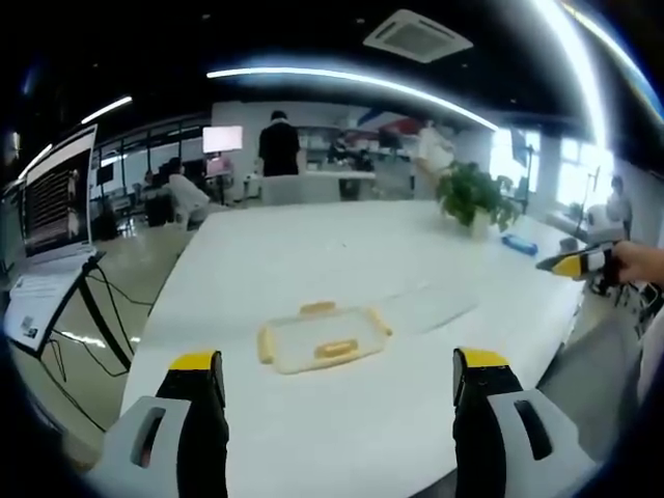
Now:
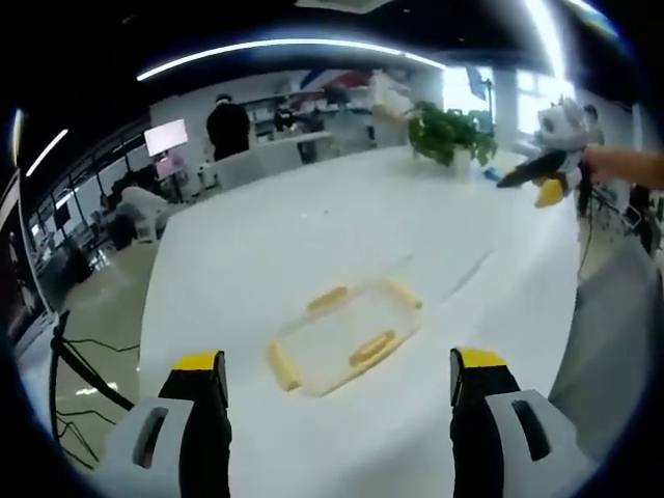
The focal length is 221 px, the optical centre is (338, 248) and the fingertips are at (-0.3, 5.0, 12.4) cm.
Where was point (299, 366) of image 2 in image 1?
[277, 348]
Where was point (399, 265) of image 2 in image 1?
[387, 299]
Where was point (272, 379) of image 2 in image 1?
[254, 352]
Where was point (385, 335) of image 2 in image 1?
[349, 342]
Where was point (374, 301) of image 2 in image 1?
[354, 320]
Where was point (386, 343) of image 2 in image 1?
[349, 350]
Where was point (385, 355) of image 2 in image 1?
[347, 360]
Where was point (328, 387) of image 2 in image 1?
[294, 369]
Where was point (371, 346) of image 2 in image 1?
[335, 346]
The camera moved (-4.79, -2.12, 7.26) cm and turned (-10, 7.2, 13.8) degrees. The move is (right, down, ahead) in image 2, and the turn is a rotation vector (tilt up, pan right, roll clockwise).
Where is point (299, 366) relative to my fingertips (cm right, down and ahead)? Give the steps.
Match in image 1: (277, 348)
Lens distortion: large, but it has little effect on this depth
With the camera's turn undone = (277, 348) rotated by (10, -7.2, -13.8) degrees = (272, 322)
Disparity in y = 322 − 366 = -44 px
Pixels from centre = 322 − 248 = 74 px
Depth = (focal length × move down − pixels from centre × move ahead) / disparity = (221 × (-2.12) − 74 × 7.26) / (-44) = (-468.52 − 537.24) / (-44) = -1005.76 / (-44) = 22.9 cm
Right of the camera ≈ -4.6 cm
Down from the camera ≈ 13.6 cm
Offset = (right, down, depth) − fingertips = (-4.6, 13.6, 22.9) − (-0.3, 5.0, 12.4) = (-4.3, 8.6, 10.5) cm
Between the fingers? no
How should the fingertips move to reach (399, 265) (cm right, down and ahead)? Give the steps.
Match in image 1: (387, 299)
Lens distortion: small
With the camera's turn undone = (387, 299) rotated by (10, -7.2, -13.8) degrees = (364, 250)
Disparity in x = 364 − 399 = -35 px
Pixels from centre = 364 − 338 = 26 px
Depth = (focal length × move right − pixels from centre × move ahead) / disparity = (221 × (-4.79) − 26 × 7.26) / (-35) = (-1058.59 − 188.76) / (-35) = -1247.35 / (-35) = 35.6 cm
Right of the camera ≈ 10.2 cm
Down from the camera ≈ 2.7 cm
Offset = (right, down, depth) − fingertips = (10.2, 2.7, 35.6) − (-0.3, 5.0, 12.4) = (10.5, -2.3, 23.2) cm
Between the fingers? no
